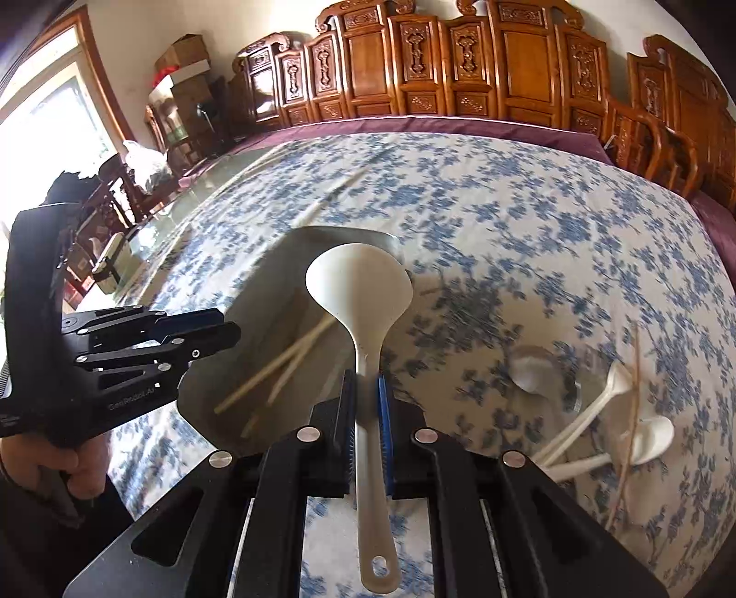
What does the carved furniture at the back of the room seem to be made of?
Polished reddish-brown wood
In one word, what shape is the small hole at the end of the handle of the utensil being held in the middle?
Oval
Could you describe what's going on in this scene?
A black gripper holds a pale utensil upright over a table spread with a blue and white floral cloth. A grey tray with thin sticks sits on the left, and several spoon-like utensils lie on the right. Behind the table is carved wooden furniture, with a bright window or door to the left and a second black gripper held by a hand.
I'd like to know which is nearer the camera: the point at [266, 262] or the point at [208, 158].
the point at [266, 262]
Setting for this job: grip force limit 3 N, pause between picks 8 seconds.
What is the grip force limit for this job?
The grip force limit is 3 N.
